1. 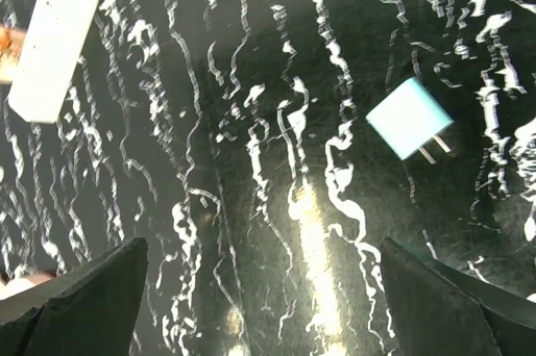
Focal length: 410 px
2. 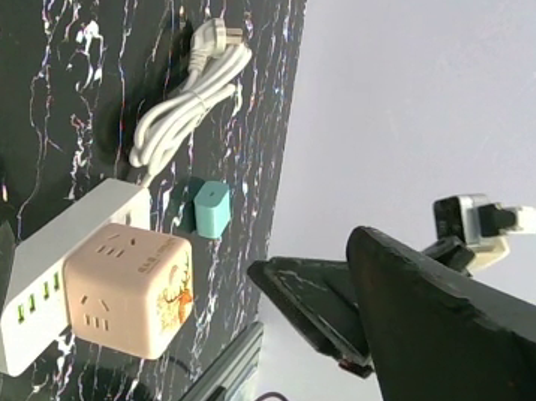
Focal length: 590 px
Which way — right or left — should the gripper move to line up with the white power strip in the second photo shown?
left
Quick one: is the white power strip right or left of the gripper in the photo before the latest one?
left
